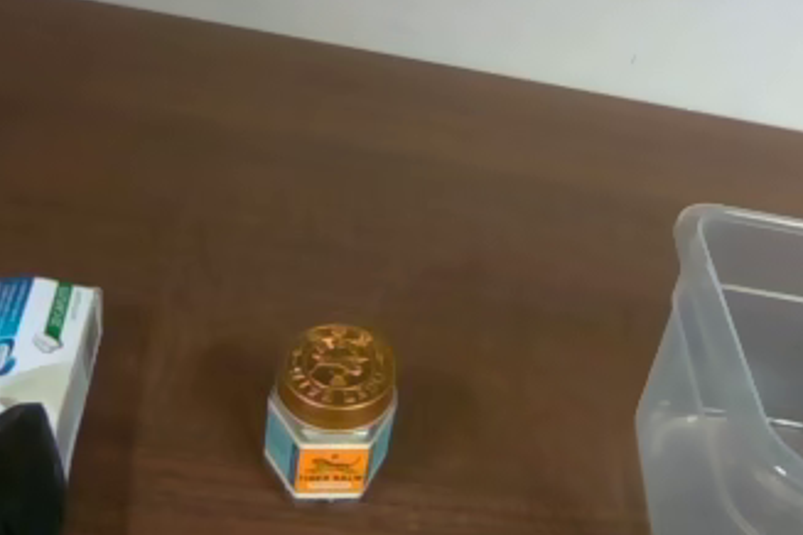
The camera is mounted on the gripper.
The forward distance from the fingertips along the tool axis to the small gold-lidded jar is 0.126 metres.
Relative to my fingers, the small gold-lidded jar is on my left.
